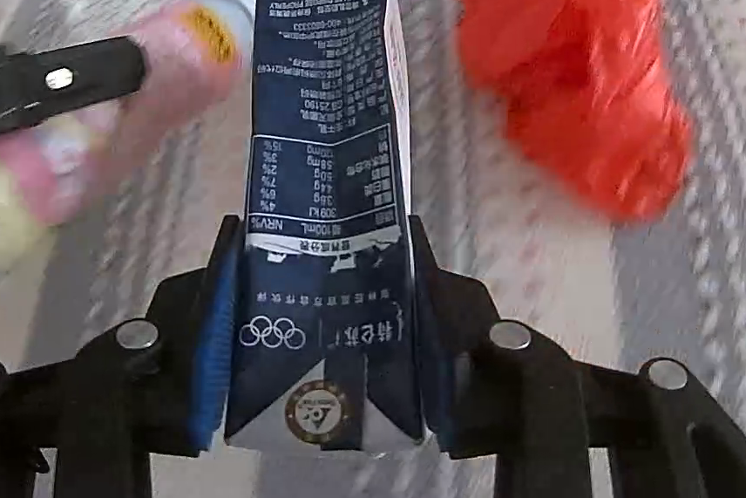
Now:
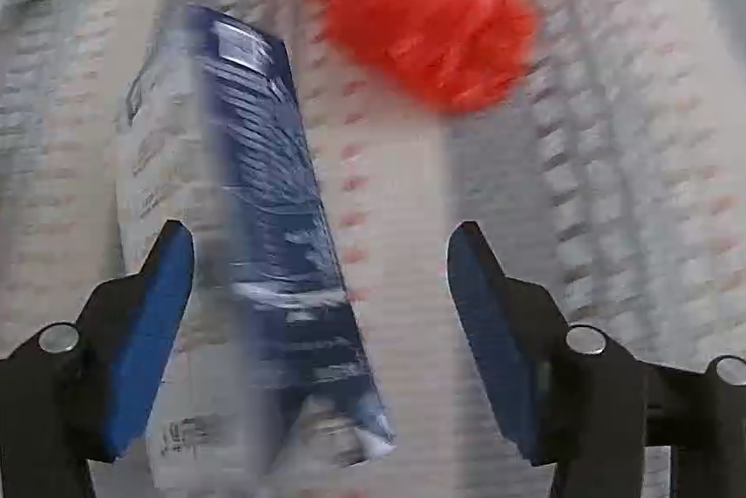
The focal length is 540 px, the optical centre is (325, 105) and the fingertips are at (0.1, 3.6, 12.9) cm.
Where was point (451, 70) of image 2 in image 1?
[628, 183]
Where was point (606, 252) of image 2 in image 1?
[738, 352]
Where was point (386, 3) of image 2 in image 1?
[590, 122]
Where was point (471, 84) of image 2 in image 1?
[641, 196]
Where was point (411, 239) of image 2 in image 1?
[582, 341]
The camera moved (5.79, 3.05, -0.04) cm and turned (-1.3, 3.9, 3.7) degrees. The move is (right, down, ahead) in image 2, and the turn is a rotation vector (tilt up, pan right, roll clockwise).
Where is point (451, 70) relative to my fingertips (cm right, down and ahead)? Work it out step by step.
Match in image 1: (628, 183)
Lens distortion: too large to triangulate
Estimated depth ~ 18.7 cm
Right of the camera ~ 4.5 cm
Down from the camera ~ -1.3 cm
Offset = (right, down, depth) - fingertips = (4.5, -1.3, 18.7) - (0.1, 3.6, 12.9) = (4.4, -4.9, 5.8) cm
Between the fingers? no
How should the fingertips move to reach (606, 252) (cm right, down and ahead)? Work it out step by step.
Match in image 1: (738, 352)
Lens distortion: too large to triangulate
Estimated depth ~ 14.9 cm
Right of the camera ~ 8.8 cm
Down from the camera ~ 4.6 cm
Offset = (right, down, depth) - fingertips = (8.8, 4.6, 14.9) - (0.1, 3.6, 12.9) = (8.7, 1.0, 2.0) cm
Between the fingers? no
